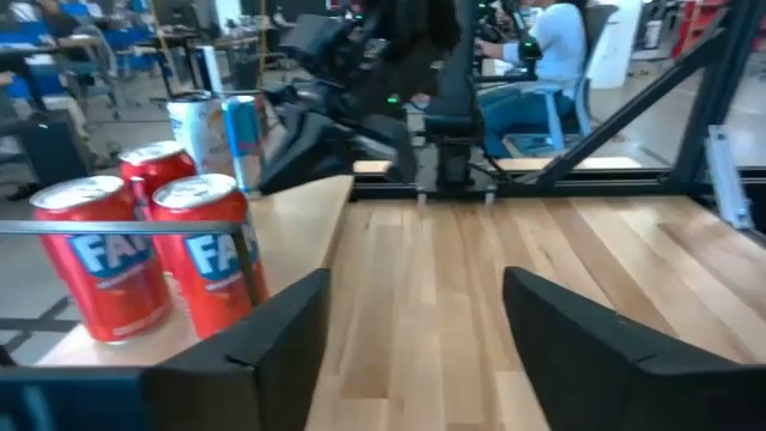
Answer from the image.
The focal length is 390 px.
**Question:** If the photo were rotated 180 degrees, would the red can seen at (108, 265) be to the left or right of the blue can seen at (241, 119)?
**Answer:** Right.

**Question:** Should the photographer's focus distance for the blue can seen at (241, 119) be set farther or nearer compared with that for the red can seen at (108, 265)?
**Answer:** Farther.

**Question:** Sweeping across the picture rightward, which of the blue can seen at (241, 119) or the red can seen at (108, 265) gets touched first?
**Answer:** The red can.

